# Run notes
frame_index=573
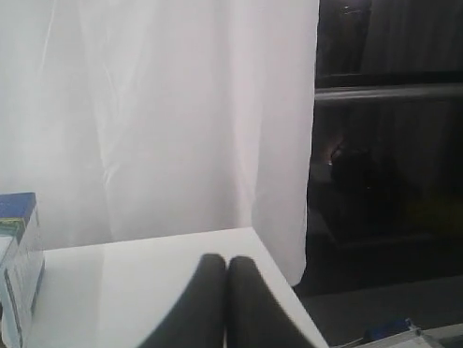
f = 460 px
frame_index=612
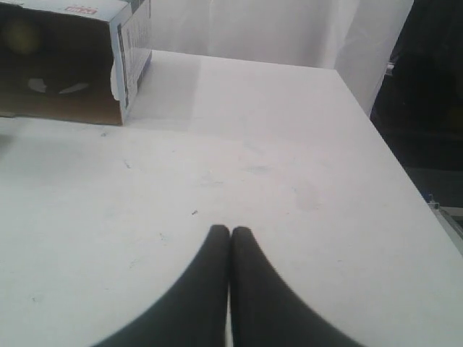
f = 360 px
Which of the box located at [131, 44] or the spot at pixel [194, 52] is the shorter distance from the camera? the box located at [131, 44]
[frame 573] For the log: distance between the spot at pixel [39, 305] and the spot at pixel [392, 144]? around 218.9 centimeters
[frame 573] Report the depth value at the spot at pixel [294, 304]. around 67.3 centimeters
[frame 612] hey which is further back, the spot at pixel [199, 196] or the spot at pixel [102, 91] the spot at pixel [102, 91]
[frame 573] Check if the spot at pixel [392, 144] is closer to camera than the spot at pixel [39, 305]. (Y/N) N
